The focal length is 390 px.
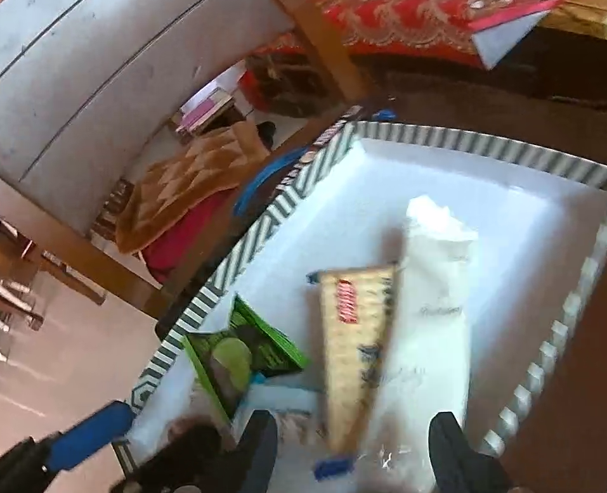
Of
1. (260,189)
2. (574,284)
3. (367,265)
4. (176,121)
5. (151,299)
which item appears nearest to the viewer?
(574,284)

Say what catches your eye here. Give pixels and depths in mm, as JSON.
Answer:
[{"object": "cracker pack", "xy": [356, 343], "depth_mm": 188}, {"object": "green packet", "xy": [243, 350], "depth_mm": 214}]

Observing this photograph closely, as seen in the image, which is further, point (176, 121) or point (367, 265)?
point (176, 121)

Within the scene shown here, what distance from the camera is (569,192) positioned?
19.5 cm

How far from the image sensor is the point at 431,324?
0.176 metres

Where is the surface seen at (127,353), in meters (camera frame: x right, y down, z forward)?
(-0.612, 0.338, 1.204)

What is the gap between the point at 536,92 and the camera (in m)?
0.488

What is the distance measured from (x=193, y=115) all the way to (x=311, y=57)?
4.136 ft

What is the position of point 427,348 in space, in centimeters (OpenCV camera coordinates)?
(5.7, 4.7, 16.9)

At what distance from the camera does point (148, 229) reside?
0.813m

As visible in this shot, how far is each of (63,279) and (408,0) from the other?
57.97 inches

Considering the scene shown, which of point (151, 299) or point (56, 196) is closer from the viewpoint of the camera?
point (56, 196)

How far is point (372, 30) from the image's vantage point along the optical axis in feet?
2.106

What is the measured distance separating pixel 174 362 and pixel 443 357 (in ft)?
0.677

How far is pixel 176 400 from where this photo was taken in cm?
27.1

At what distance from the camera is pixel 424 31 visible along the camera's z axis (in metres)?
0.545

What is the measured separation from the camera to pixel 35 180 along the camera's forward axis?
0.285m

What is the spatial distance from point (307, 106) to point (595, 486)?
129.5 cm
